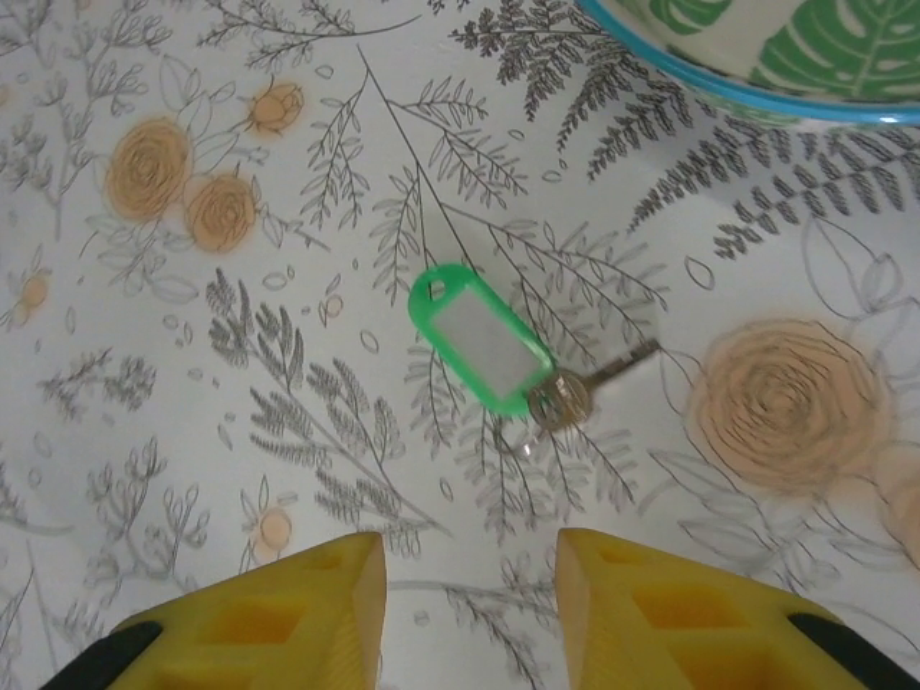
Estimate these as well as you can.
To grab the small green-and-white leaf-patterned bowl at [781, 63], do I steer left or right?
Right.
how much do i slide the jaws over and up or down so they're lined up on the bright green tag at [499, 358]
Right: 0.9 centimeters, then up: 0.5 centimeters.
Distance from the jaw tips to the bright green tag at [499, 358] along the approach axis?
About 6.4 centimeters.
Is the key at [561, 401] to the gripper's left or to its right?
Right.
How much distance separates the camera from the key at [561, 401]?
About 14.2 centimeters.
The small green-and-white leaf-patterned bowl at [781, 63] — depth?
About 12.8 centimeters.
